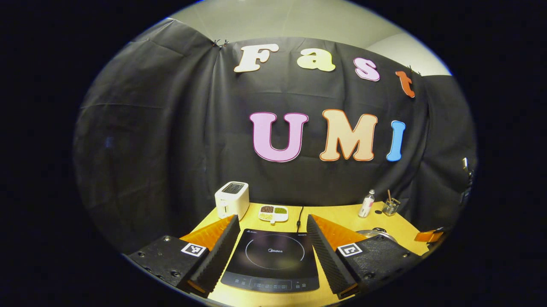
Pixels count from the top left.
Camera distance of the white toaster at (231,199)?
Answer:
It's roughly 0.55 meters from the lens.
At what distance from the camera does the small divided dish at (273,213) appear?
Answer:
Somewhere near 0.67 meters.
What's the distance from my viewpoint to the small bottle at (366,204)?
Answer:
Maybe 0.57 meters.
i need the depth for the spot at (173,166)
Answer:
About 0.60 meters from the camera.
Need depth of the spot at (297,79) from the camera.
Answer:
Estimated at 0.66 meters.
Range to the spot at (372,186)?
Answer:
Looks like 0.69 meters.
